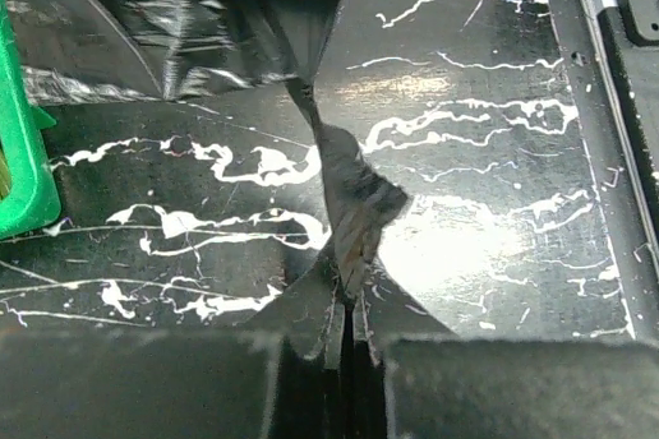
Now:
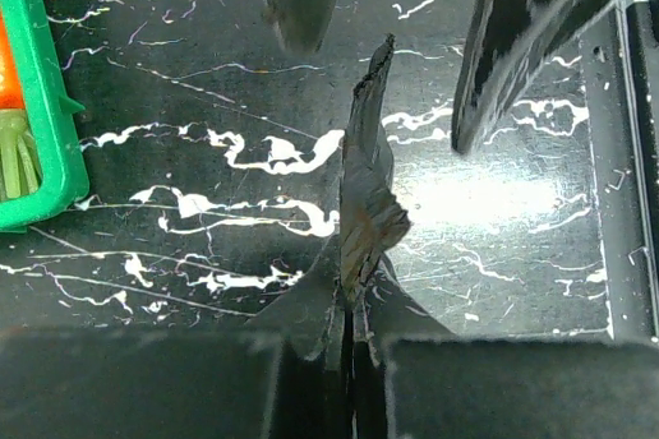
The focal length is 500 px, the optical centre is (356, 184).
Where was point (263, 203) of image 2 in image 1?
[256, 217]
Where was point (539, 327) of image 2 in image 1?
[558, 331]
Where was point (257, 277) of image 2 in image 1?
[253, 298]
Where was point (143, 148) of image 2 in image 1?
[121, 165]
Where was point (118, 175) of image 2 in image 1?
[93, 195]
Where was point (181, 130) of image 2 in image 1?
[163, 145]
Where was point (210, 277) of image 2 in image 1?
[200, 302]
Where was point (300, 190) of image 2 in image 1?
[295, 202]
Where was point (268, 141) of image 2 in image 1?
[258, 151]
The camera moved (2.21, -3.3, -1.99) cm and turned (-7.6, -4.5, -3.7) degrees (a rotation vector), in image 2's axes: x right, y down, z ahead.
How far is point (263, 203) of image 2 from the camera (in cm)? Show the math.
Same point in image 1: (256, 217)
Lens distortion: small
Corrected for the turn = (256, 217) rotated by (7.6, 4.5, 3.7) degrees = (296, 145)
Shift in y = 145 − 203 = -58 px
Pixels from centre = 145 − 184 = -39 px
Depth = (focal length × move down − pixels from centre × move ahead) / shift = (500 × (-3.3) − (-39) × (-1.99)) / (-58) = (-1650 − 77.61) / (-58) = -1727.61 / (-58) = 29.8 cm
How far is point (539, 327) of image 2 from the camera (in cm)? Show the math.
Same point in image 1: (558, 331)
Lens distortion: small
Corrected for the turn = (558, 331) rotated by (7.6, 4.5, 3.7) degrees = (590, 279)
Shift in x = 590 − 539 = 51 px
Pixels from centre = 590 − 356 = 234 px
Depth = (focal length × move right − pixels from centre × move ahead) / shift = (500 × 2.21 − 234 × (-1.99)) / 51 = (1105 − (-465.66)) / 51 = 1570.66 / 51 = 30.8 cm
